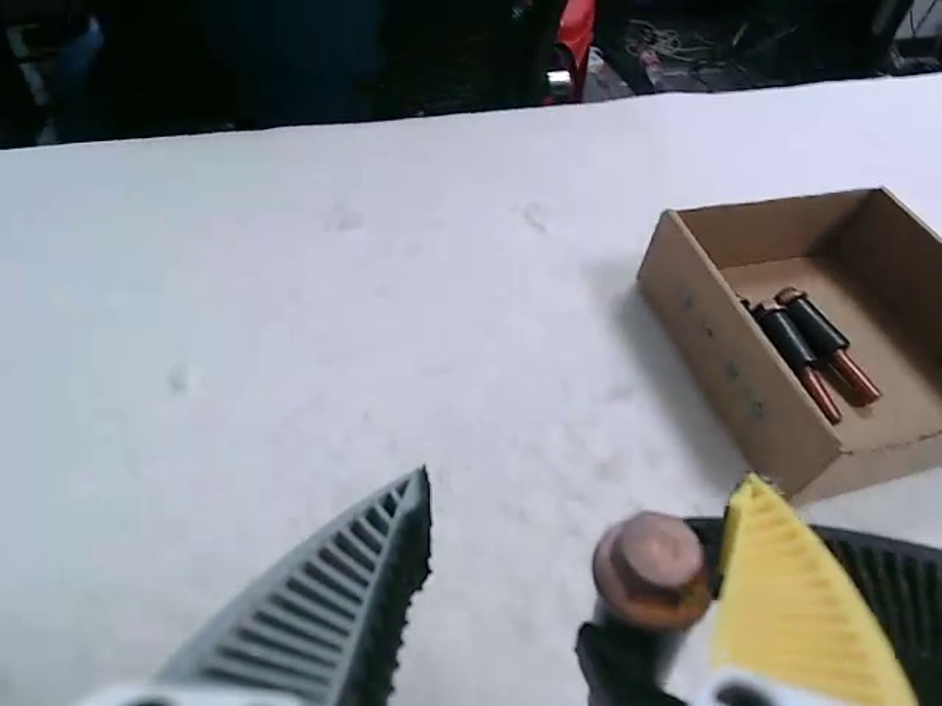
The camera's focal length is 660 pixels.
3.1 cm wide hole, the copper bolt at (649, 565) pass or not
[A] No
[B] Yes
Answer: [B]
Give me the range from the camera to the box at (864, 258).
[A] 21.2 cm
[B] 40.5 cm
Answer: [B]
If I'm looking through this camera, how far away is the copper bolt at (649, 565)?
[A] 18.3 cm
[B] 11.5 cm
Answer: [B]
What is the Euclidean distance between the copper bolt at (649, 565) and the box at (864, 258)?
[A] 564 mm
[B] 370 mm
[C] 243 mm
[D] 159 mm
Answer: [B]
